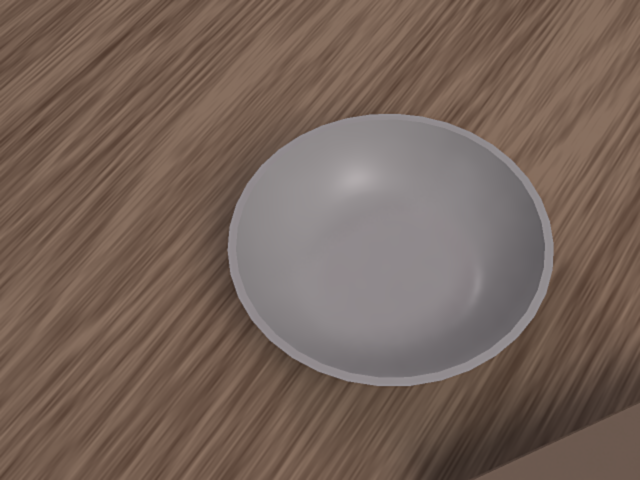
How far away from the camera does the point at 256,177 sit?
1.053 ft

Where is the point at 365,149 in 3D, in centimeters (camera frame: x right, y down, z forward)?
(1.8, -3.6, 33.9)

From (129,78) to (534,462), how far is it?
0.25 m

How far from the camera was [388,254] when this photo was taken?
1.077ft

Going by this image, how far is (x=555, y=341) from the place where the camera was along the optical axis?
0.31 meters

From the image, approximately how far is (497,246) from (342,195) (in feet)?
0.21

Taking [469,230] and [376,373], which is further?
[469,230]

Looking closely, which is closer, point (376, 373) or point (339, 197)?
point (376, 373)

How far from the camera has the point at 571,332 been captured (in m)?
0.31

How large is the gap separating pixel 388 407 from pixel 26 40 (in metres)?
0.25

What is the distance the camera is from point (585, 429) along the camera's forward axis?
260mm

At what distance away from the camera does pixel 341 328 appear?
31.2 centimetres

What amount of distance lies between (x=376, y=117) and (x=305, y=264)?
0.07m

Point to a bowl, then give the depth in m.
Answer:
(390, 250), 0.329 m

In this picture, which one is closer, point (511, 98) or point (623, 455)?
point (623, 455)

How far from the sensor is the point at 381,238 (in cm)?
33.2

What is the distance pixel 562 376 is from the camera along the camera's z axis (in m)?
0.30

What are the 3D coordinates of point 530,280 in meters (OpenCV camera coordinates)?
(0.074, 0.014, 0.298)
